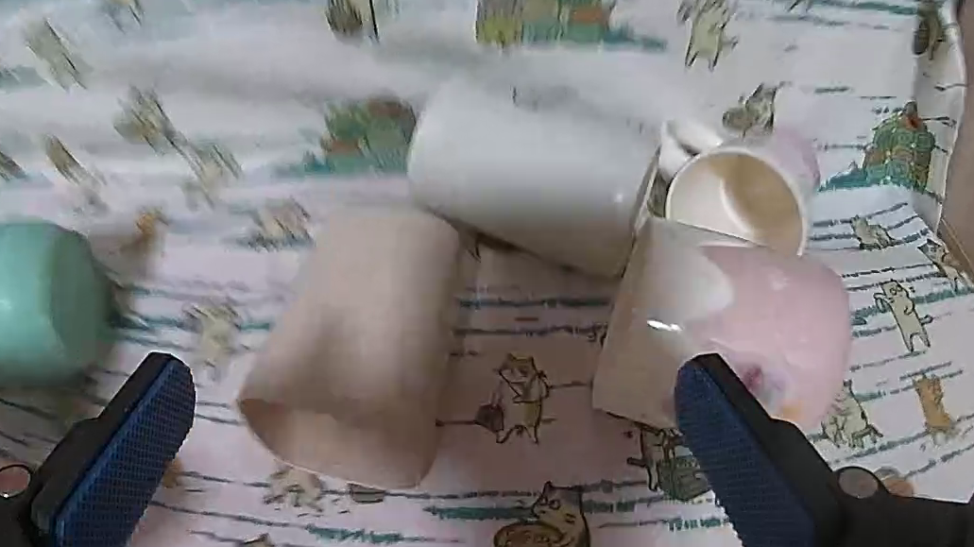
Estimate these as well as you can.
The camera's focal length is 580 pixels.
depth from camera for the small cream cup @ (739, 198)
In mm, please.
about 262 mm
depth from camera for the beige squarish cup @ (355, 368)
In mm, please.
about 193 mm
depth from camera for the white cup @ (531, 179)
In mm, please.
about 268 mm
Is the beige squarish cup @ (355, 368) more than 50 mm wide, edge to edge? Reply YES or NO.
YES
